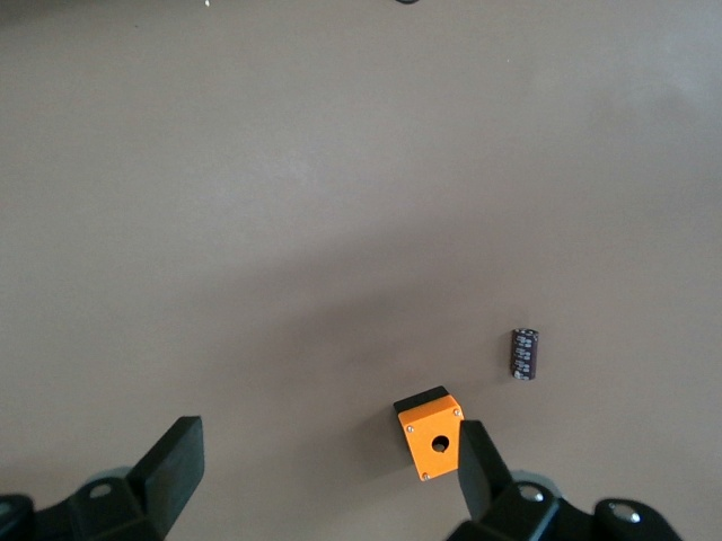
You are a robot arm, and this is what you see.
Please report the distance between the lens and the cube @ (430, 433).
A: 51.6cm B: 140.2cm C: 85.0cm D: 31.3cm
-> A
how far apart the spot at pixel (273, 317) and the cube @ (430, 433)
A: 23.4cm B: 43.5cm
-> A
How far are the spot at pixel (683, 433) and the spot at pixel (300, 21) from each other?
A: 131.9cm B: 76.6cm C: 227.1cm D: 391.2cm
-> B
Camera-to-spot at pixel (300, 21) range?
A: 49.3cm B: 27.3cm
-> A
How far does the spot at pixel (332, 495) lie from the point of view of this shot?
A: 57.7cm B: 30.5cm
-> A
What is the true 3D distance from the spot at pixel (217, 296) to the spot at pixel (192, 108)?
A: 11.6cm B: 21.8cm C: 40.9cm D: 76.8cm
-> B
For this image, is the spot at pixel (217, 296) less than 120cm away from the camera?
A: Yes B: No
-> A
